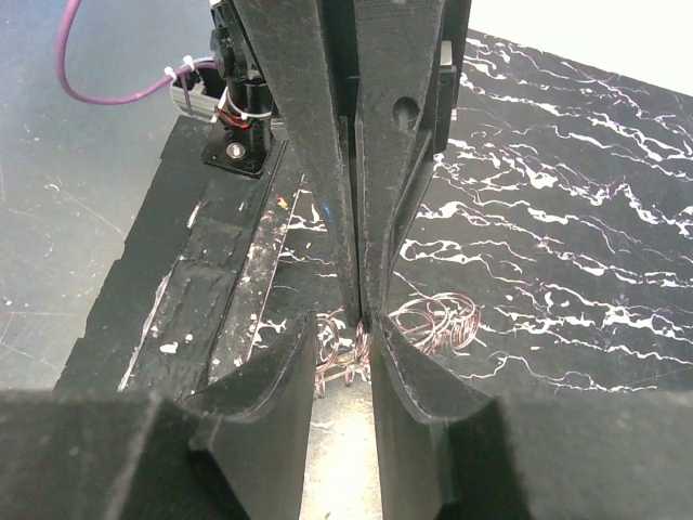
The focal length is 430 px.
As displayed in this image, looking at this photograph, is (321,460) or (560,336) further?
(560,336)

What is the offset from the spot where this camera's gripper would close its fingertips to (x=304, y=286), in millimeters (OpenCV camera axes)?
(-42, 3, 292)

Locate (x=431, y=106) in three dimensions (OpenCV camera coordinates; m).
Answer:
(0.028, -0.052, 0.141)

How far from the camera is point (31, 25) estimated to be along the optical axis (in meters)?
0.509

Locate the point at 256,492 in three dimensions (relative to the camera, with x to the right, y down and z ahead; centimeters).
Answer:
(-1.3, 3.4, 6.2)

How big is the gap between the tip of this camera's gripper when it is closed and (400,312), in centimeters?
30.4

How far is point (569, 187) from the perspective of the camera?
0.543m

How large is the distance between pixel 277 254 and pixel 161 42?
12.64 inches

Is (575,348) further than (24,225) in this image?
Yes

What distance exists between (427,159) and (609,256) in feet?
1.458

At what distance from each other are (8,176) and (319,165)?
0.461 m

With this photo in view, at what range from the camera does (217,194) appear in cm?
46.5

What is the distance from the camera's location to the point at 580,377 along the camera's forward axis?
45.1cm

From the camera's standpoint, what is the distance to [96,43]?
1.684ft

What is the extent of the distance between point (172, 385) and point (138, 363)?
0.125ft

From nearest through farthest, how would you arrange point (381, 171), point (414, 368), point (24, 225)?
1. point (414, 368)
2. point (381, 171)
3. point (24, 225)

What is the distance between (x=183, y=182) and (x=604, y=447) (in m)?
0.486

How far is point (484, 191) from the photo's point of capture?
0.520 m

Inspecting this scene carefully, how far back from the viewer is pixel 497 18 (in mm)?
635

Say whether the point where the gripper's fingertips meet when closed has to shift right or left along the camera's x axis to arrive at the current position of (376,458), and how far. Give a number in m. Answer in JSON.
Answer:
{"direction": "right", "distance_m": 0.028}

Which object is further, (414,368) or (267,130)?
(267,130)

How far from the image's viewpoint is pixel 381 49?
4.41 inches

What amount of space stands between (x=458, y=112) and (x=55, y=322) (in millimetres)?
520

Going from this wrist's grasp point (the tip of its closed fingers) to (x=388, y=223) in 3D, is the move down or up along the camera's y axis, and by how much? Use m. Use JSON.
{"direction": "up", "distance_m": 0.033}

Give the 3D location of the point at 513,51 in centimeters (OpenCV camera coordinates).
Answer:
(24.6, -31.4, 62.2)

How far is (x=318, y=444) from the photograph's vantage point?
38.7 centimetres

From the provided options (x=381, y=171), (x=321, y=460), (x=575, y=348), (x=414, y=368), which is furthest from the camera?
(x=575, y=348)
